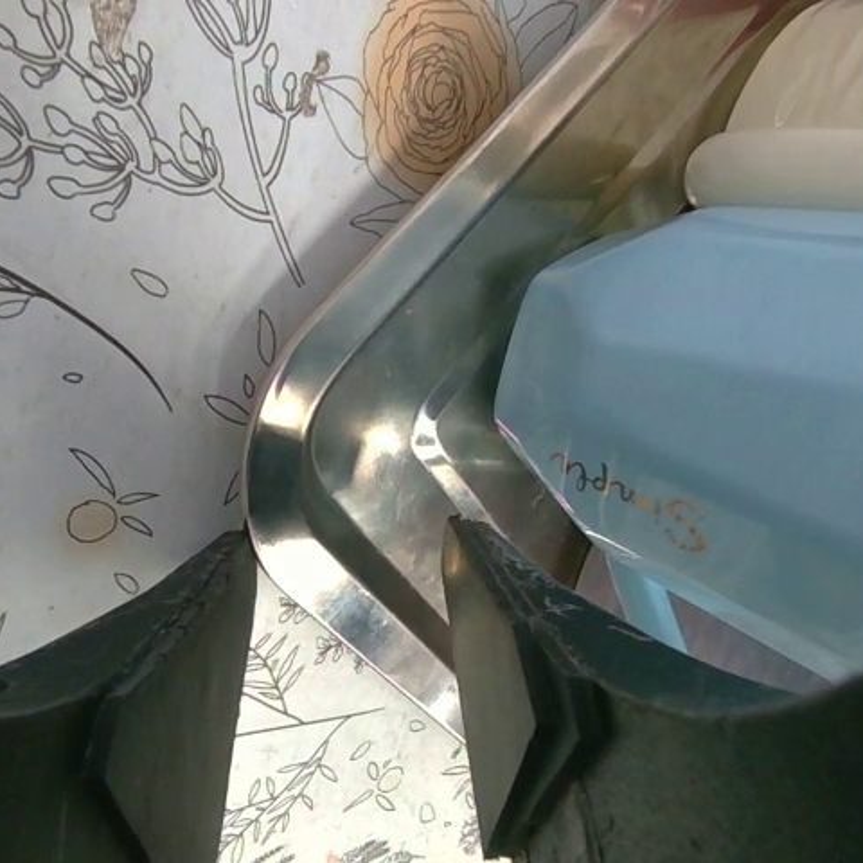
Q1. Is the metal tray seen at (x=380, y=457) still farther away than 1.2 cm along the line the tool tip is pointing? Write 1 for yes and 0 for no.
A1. 1

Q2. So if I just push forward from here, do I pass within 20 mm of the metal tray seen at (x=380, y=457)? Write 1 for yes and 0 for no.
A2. 1

